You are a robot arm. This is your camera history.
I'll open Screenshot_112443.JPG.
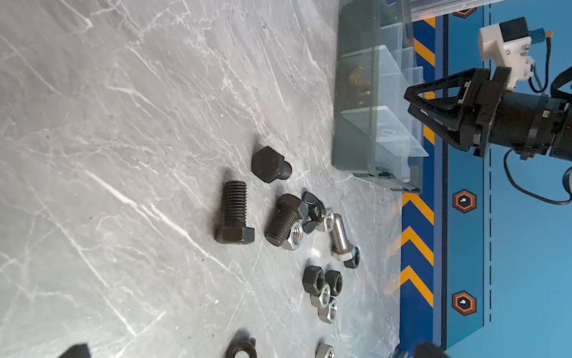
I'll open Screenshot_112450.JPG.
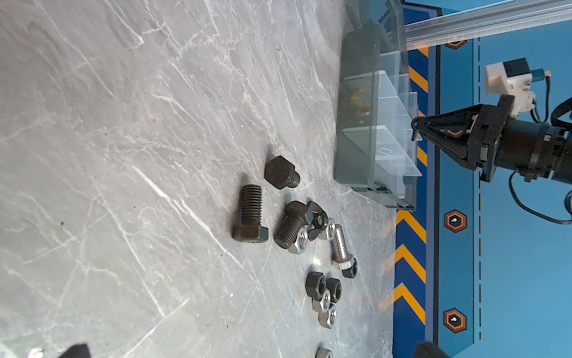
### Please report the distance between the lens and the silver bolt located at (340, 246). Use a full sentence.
Measured from the camera, the silver bolt located at (340, 246) is 41.6 cm away.

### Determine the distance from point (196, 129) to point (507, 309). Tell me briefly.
The distance from point (196, 129) to point (507, 309) is 76.2 cm.

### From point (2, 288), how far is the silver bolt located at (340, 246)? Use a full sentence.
In the real scene, point (2, 288) and the silver bolt located at (340, 246) are separated by 34.5 cm, point to point.

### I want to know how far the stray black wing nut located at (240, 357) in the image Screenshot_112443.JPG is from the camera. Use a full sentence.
Measured from the camera, the stray black wing nut located at (240, 357) in the image Screenshot_112443.JPG is 25.4 cm away.

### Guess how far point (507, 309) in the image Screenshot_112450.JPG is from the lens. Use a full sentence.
The estimated depth of point (507, 309) in the image Screenshot_112450.JPG from the camera is 72.0 cm.

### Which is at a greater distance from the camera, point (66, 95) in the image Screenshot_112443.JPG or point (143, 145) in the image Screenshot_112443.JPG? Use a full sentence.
From the camera's viewpoint, the farther of point (66, 95) in the image Screenshot_112443.JPG and point (143, 145) in the image Screenshot_112443.JPG is point (143, 145) in the image Screenshot_112443.JPG.

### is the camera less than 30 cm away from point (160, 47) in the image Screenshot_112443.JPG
Yep.

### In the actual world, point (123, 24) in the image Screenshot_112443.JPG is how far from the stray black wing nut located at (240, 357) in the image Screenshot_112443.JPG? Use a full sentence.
The direct distance between point (123, 24) in the image Screenshot_112443.JPG and the stray black wing nut located at (240, 357) in the image Screenshot_112443.JPG works out to 22.7 cm.

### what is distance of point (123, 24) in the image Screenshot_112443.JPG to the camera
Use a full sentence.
The distance between the lens and point (123, 24) in the image Screenshot_112443.JPG is 16.3 cm.

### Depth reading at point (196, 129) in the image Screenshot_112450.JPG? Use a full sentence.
Point (196, 129) in the image Screenshot_112450.JPG has a depth from the camera of 21.5 cm.

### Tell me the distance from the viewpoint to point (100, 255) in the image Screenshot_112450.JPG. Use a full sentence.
The picture puts point (100, 255) in the image Screenshot_112450.JPG at a depth of 15.8 cm.

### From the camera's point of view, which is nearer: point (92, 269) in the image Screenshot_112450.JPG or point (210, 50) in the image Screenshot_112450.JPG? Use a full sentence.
From the camera's viewpoint, the closer of point (92, 269) in the image Screenshot_112450.JPG and point (210, 50) in the image Screenshot_112450.JPG is point (92, 269) in the image Screenshot_112450.JPG.

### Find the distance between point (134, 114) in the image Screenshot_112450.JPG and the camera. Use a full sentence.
Looking through the camera, point (134, 114) in the image Screenshot_112450.JPG is about 17.4 cm away.

